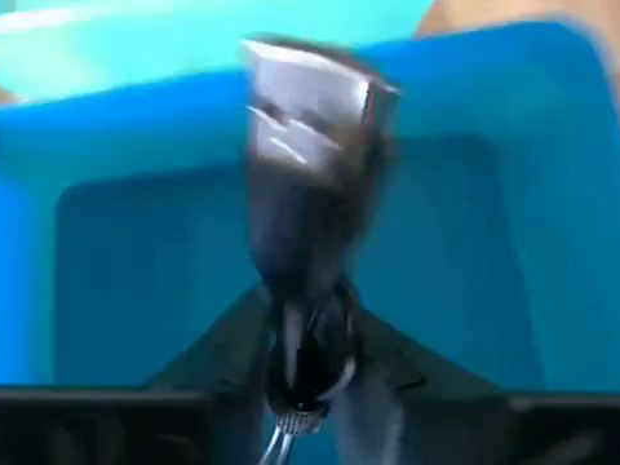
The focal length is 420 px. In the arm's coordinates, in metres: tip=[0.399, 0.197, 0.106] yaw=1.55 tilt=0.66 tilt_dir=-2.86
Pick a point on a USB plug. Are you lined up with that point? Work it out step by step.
USB plug: pixel (310, 123)
Going straight down, the gripper lands at: (297, 309)
Offset right in the image ≈ 0.011 m
Offset up in the image ≈ 0.021 m
Image right, in the arm's axes = (cos(yaw), sin(yaw)) = (cos(1.55), sin(1.55)) = (0.021, 1.000)
Image up, in the arm's axes = (-sin(yaw), cos(yaw)) = (-1.000, 0.021)
Move = offset right × image right + offset up × image up = 0.011 × (0.021, 1.000) + 0.021 × (-1.000, 0.021) = (-0.021, 0.011) m
Target = tip + move = (0.399, 0.197) + (-0.021, 0.011) = (0.378, 0.208) m
Length of the move = √((-0.021)² + 0.011²) = 0.024 m
Lined up (within 0.02 m)? 0.024 ≥ 0.02, so no
